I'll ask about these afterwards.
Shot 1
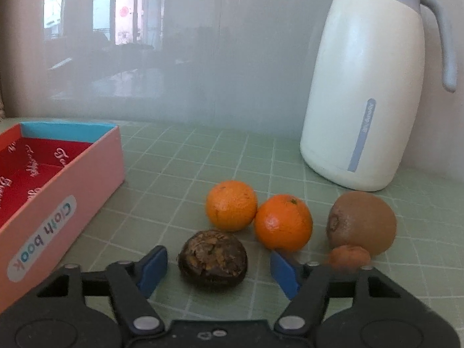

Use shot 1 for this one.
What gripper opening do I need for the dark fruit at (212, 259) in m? The dark fruit at (212, 259) measures 0.043 m across.
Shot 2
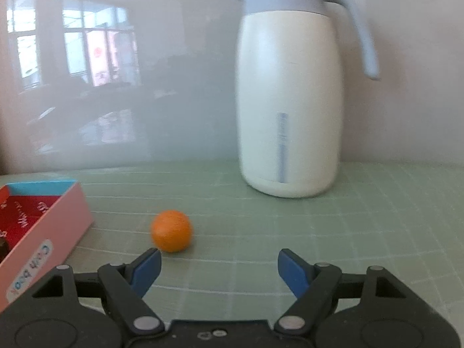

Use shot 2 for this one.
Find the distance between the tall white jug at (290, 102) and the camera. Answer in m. The tall white jug at (290, 102) appears at a camera distance of 0.229 m.
